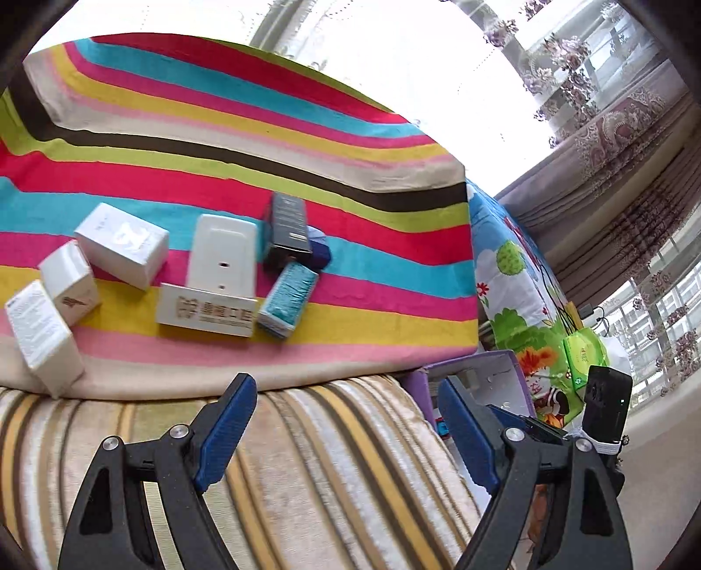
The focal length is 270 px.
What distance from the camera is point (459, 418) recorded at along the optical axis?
0.275 feet

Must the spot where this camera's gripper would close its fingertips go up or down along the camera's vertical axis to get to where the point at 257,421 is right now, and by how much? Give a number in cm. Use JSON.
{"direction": "down", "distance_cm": 4.0}

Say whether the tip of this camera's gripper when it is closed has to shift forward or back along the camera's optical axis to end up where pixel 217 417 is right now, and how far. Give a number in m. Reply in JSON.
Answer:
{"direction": "back", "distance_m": 0.053}

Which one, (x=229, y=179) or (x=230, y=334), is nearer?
(x=230, y=334)

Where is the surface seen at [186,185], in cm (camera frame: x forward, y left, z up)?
(25.6, 18.7, 13.8)

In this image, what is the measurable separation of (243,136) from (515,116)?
0.740 meters

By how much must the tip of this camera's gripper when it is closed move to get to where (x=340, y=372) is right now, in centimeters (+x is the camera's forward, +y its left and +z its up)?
(10.9, 0.5, -2.9)

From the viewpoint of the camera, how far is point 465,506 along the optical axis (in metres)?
0.145

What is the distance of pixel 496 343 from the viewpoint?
0.560 meters

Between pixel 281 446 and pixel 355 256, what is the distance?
259 mm

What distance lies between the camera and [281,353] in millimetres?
222

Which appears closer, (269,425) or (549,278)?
(269,425)

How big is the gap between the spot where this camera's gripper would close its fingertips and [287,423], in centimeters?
6.2

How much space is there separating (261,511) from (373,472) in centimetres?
7.4

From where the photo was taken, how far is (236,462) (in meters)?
0.119

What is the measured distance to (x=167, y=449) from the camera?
0.193ft

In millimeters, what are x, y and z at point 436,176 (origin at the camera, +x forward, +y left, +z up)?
(462, -176, 243)

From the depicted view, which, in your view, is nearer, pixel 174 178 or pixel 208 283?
pixel 208 283

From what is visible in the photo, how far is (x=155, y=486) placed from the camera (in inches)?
3.35

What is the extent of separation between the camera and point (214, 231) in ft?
0.713

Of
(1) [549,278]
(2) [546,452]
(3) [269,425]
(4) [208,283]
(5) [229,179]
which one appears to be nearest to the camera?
(2) [546,452]

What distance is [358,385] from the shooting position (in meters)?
0.229

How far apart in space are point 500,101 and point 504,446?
2.736 feet

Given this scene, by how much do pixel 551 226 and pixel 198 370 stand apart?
4.333 feet

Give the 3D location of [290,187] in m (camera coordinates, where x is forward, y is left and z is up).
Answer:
(0.355, 0.079, 0.163)

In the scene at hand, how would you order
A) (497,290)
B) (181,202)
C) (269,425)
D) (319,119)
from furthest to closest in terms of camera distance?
(497,290) → (319,119) → (181,202) → (269,425)
